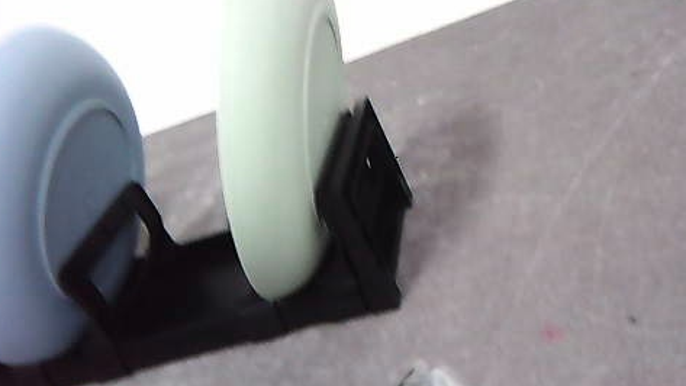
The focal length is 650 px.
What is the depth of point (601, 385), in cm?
27.1
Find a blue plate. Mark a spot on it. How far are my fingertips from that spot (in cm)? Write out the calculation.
Where the fingertips would meet: pixel (430, 385), depth ≈ 13.4 cm
Blue plate: pixel (50, 141), depth ≈ 34.1 cm
Forward = object depth − fingertip depth = 34.1 − 13.4 = 20.7 cm
Right of the fingertips ≈ -19.7 cm
Down from the fingertips ≈ -8.7 cm
Distance = √(forward² + right² + down²) = √(20.7² + (-19.7)² + (-8.7)²) = 29.9 cm
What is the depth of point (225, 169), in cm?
27.2
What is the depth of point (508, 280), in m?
0.346
